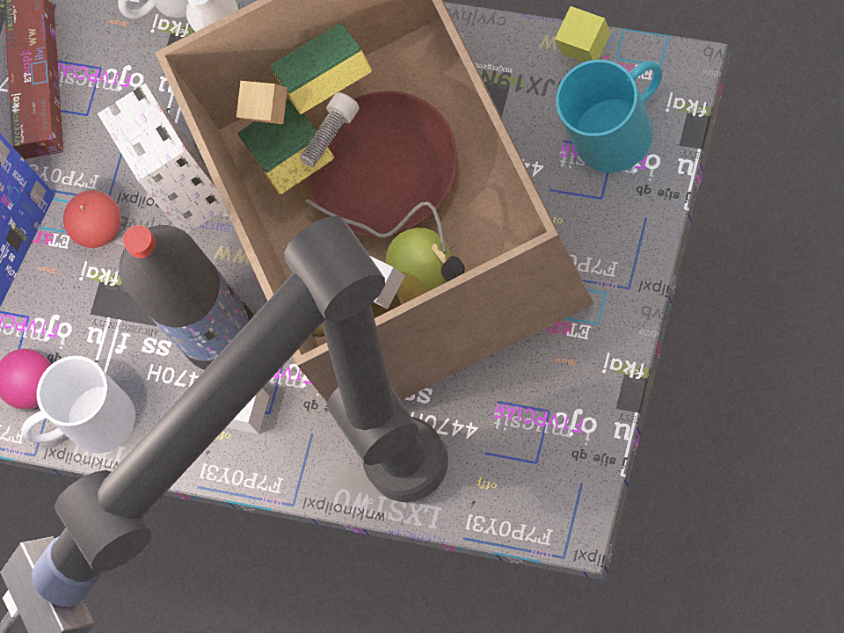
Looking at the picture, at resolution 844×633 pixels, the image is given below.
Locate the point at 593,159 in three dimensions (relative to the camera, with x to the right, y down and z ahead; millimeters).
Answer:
(187, -171, 3743)

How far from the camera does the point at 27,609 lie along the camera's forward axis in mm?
3436

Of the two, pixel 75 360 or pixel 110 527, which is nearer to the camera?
pixel 110 527

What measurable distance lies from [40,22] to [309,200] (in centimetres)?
40.6

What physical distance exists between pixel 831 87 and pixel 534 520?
1108 millimetres

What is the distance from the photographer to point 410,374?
12.095ft

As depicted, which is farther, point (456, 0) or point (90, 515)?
point (456, 0)

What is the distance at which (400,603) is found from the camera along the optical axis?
4.446 metres

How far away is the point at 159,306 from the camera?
359.0 cm

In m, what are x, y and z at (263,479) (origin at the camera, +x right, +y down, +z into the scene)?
(-0.173, 0.178, 3.745)

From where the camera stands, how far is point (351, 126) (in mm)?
3834

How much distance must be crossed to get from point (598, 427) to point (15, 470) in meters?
1.200

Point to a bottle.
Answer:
[181,291]

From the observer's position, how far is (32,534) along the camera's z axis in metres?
4.589

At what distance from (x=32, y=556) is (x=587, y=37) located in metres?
0.867

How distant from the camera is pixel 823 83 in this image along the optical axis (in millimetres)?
4550

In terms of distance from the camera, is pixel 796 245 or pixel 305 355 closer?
pixel 305 355

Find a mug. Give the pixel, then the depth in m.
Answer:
(607, 112), 3.791 m

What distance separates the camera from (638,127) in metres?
3.707
